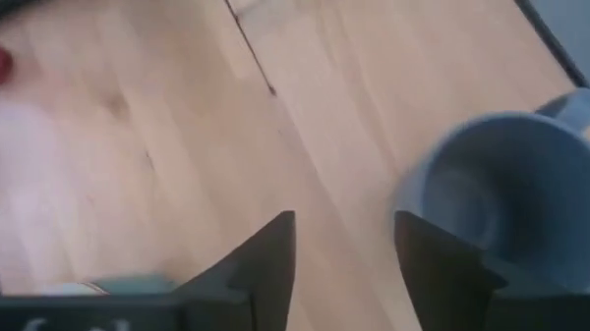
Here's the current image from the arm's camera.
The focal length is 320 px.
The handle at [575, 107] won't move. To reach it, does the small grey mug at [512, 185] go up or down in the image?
Up
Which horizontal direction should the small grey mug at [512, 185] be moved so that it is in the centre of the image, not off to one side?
Left
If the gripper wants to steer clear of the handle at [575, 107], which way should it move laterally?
Left
